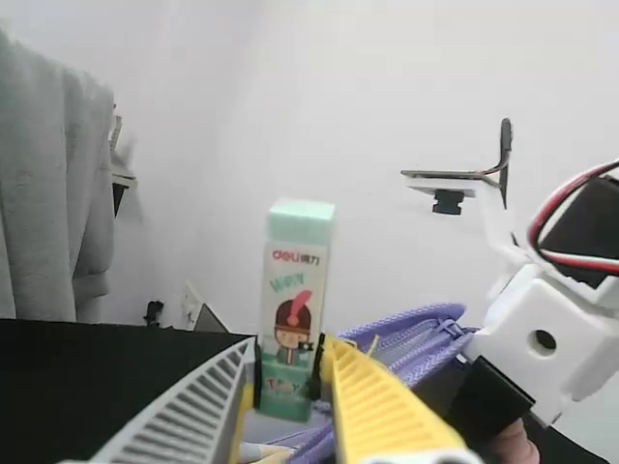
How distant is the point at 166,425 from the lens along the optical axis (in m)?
0.085

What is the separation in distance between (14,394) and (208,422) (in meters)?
0.327

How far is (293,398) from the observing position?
0.406ft

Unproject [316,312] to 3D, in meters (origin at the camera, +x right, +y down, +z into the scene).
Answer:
(0.005, 0.023, 0.119)

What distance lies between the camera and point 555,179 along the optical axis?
68.4cm

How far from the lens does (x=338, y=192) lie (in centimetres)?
104.4

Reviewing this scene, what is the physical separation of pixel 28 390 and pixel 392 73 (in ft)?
2.896

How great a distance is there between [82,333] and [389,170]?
2.253 feet

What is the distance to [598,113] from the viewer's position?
649mm

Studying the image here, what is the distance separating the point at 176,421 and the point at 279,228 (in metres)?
0.052

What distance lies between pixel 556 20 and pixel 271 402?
0.820 metres

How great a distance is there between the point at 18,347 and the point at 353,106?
0.861 meters

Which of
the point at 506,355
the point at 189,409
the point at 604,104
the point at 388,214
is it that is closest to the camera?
the point at 189,409

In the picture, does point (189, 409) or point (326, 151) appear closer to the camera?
point (189, 409)

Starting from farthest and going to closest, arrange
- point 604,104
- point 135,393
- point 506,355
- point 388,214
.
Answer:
point 388,214
point 604,104
point 135,393
point 506,355

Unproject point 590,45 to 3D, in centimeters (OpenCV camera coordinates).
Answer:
(44.3, -27.6, 66.7)

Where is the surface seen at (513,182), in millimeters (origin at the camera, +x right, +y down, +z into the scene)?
(354, -75, 732)

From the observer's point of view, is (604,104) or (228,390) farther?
(604,104)

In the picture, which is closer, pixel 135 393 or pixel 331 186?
pixel 135 393

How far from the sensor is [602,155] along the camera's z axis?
25.12 inches

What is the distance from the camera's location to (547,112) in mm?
704

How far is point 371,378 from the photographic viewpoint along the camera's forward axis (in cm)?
10.8

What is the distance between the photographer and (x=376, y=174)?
0.960 metres
